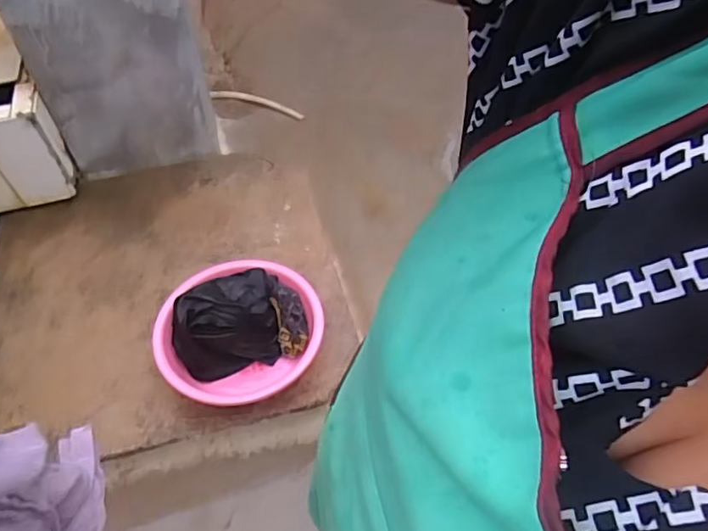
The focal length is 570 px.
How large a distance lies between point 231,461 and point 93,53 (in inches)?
37.82

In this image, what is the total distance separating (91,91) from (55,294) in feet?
1.716

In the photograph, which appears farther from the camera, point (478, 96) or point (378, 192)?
point (378, 192)

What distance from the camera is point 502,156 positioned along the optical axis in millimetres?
219

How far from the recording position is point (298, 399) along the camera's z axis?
1164 mm

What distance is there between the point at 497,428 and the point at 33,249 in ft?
5.208

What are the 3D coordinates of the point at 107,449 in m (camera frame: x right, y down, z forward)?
(-0.485, 0.361, 1.108)

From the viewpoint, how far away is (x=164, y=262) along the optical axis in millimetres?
1390

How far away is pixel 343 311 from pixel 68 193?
32.74 inches

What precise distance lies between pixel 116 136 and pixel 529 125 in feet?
5.109

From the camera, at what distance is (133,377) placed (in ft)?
3.966

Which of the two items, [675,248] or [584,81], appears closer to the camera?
[675,248]

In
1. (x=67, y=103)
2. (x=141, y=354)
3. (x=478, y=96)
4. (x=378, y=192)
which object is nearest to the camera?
(x=478, y=96)

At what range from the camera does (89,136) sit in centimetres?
151.6

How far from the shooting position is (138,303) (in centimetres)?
132.2

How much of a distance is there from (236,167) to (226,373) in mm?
668

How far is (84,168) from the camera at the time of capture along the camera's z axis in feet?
5.097

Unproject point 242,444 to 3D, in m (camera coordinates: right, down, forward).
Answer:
(-0.249, 0.398, 1.261)

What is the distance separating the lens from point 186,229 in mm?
1439

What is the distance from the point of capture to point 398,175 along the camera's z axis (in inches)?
74.95

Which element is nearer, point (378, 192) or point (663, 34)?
point (663, 34)

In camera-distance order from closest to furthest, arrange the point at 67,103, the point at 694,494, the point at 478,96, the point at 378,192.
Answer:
the point at 694,494
the point at 478,96
the point at 67,103
the point at 378,192

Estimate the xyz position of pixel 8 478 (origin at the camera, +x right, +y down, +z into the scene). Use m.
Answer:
(-0.289, 0.178, 0.468)
